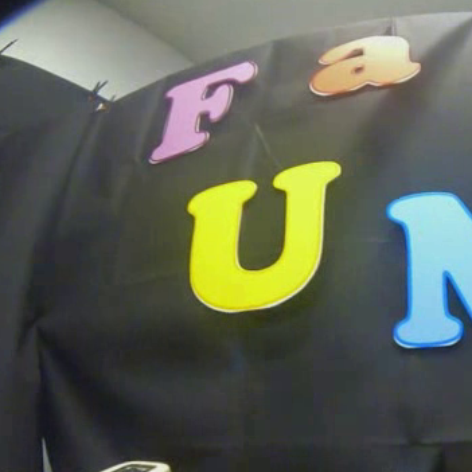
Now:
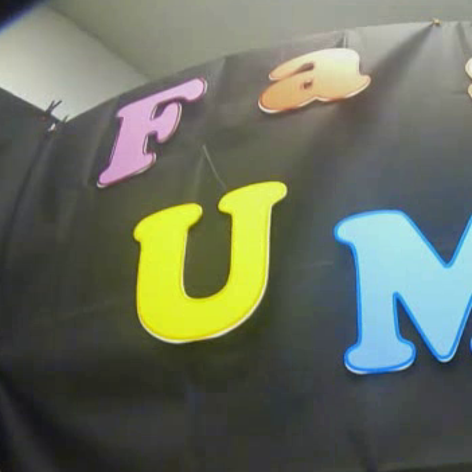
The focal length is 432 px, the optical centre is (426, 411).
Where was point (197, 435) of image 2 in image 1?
[244, 403]
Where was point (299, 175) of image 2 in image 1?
[352, 156]
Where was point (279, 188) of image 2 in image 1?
[332, 168]
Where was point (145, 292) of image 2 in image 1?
[199, 263]
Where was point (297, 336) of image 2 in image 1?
[348, 310]
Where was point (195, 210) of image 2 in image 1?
[250, 186]
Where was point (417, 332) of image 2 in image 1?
[465, 310]
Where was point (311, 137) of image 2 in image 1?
[363, 120]
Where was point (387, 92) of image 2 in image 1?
[437, 79]
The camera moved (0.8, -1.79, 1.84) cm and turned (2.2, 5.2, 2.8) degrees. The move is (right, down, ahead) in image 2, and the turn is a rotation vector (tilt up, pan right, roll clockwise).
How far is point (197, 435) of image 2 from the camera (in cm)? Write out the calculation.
Match in image 1: (244, 403)
Lens distortion: too large to triangulate
Estimated depth ~ 69.4 cm
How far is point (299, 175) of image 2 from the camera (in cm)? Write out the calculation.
Match in image 1: (352, 156)
Lens distortion: too large to triangulate
Estimated depth ~ 64.5 cm
